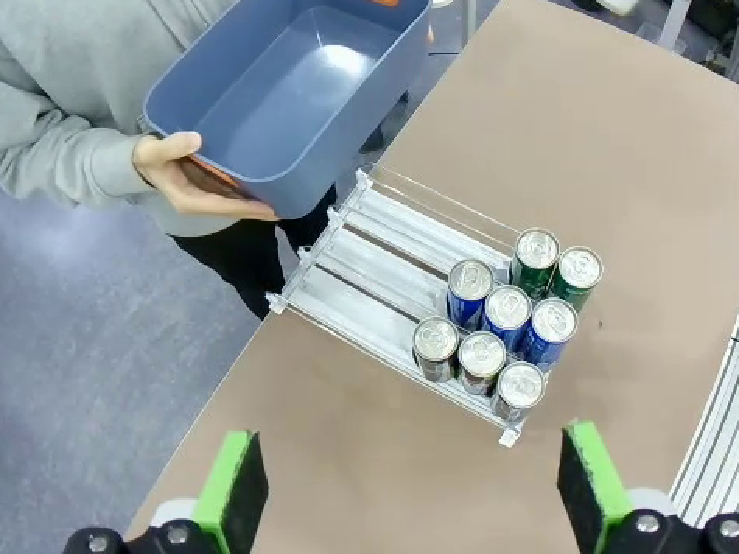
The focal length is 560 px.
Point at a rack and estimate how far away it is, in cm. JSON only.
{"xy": [371, 280], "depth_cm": 77.6}
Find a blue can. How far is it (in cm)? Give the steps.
Position in the image: (554, 316)
Edges: (531, 324), (567, 343)
Apparent size = √((567 - 531)² + (343 - 324)²) = 41 px
True size ≈ 4.5 cm
Distance from the camera = focal length × true size / apparent size = 560 × 4.5 / 41 = 61.5 cm
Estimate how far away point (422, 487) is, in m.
0.663
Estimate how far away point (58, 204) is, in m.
1.962
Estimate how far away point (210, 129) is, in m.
0.608
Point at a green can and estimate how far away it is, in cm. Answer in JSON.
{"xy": [577, 274], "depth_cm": 61.5}
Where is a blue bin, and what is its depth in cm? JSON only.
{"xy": [291, 80], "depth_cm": 63.6}
